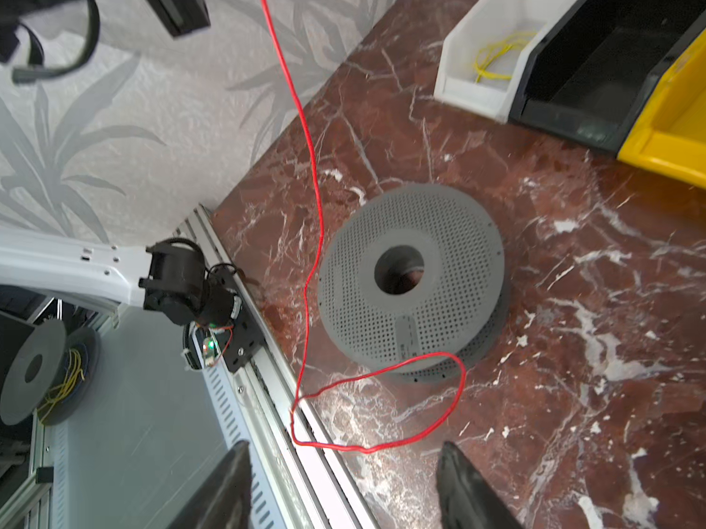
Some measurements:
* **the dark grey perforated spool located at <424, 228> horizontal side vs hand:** right
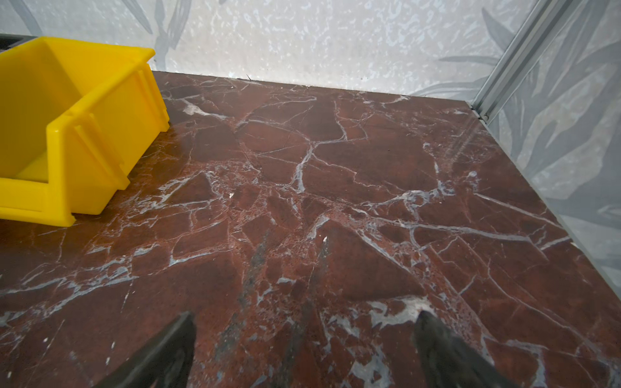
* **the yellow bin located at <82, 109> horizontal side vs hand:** left
